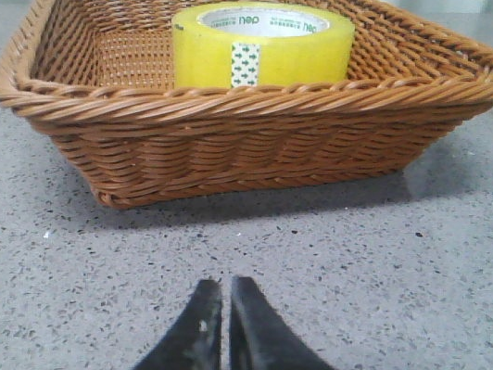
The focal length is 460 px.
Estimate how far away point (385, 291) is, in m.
0.18
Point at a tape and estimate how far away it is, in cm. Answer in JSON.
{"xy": [263, 46], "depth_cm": 24.5}
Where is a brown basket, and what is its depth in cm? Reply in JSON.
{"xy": [243, 138], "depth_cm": 19.6}
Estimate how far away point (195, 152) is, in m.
0.20
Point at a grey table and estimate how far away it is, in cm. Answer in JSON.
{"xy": [12, 324], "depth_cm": 16.4}
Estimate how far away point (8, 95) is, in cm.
16.4
